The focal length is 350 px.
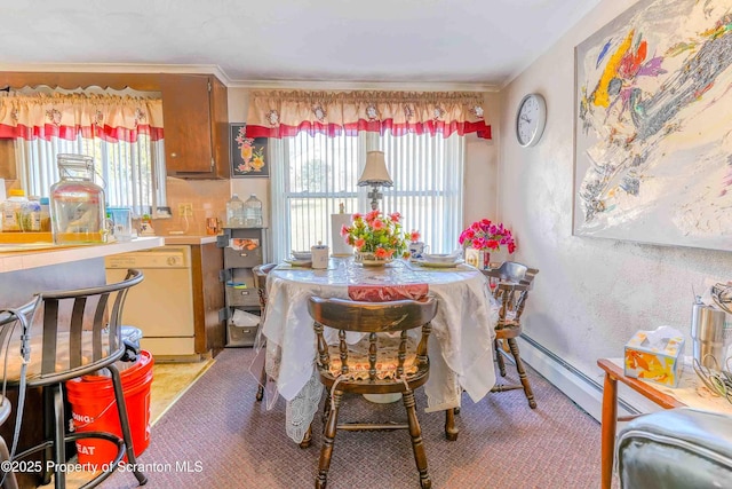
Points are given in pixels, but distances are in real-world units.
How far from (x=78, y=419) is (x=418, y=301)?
5.08 ft

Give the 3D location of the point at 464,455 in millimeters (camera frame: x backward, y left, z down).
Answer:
(-1644, -467, 994)

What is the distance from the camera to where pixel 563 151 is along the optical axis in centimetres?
225

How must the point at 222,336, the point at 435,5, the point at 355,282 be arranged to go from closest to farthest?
the point at 355,282, the point at 435,5, the point at 222,336

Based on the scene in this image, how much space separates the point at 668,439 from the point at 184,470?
1.82 metres

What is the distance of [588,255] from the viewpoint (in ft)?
6.70

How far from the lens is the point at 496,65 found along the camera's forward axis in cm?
284

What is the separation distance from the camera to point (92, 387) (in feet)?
4.77

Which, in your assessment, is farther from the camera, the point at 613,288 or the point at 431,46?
the point at 431,46

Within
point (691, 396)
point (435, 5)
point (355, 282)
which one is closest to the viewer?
point (691, 396)

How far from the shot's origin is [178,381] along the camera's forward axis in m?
2.41

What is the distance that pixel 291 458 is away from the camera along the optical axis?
1.63 metres

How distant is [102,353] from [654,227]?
7.48 ft

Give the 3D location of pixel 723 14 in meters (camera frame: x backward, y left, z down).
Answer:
(-1.24, -1.28, -0.82)

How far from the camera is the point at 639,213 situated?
1610 millimetres

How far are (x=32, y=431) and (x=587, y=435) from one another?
99.1 inches

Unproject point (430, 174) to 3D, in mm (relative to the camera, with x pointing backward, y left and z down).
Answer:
(-3314, -615, -664)

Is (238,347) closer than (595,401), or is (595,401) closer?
(595,401)

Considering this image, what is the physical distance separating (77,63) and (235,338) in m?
2.55

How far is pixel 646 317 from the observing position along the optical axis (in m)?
1.64

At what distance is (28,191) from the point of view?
10.1 ft

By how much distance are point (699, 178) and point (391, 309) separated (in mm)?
1283

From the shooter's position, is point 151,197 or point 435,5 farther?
point 151,197
